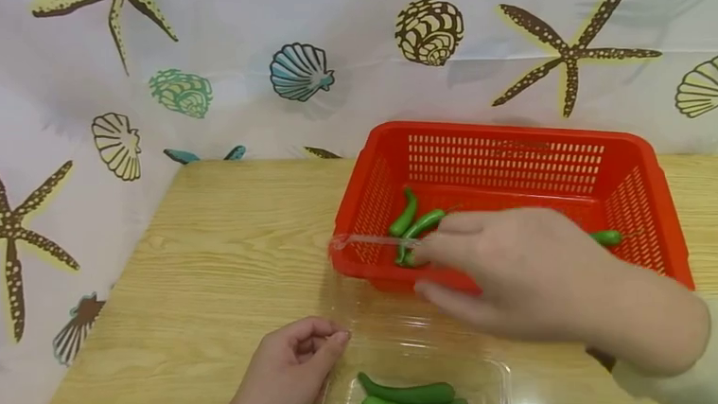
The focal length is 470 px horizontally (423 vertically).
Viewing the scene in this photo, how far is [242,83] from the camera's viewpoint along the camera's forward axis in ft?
2.088

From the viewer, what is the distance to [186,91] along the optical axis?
0.664 metres

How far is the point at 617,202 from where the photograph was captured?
1.861 ft

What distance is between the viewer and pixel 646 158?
53.6 centimetres

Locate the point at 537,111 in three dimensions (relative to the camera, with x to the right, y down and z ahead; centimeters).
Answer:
(24.6, -13.8, 63.4)

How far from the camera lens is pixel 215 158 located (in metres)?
0.772

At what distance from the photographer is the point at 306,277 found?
1.990 feet

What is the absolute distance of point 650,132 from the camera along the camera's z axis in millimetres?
627

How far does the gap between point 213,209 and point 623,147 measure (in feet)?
1.812

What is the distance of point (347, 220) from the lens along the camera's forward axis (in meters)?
0.525

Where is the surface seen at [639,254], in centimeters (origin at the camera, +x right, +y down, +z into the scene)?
(29.7, 6.2, 49.3)

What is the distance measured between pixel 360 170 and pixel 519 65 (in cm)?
24.9

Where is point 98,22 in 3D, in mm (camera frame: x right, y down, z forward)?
(-277, -212, 508)

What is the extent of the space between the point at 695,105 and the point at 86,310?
31.99 inches

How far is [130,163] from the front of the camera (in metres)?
0.647

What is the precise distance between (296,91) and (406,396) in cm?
43.0

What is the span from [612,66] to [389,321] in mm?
436

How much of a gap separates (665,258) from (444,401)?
0.262 m
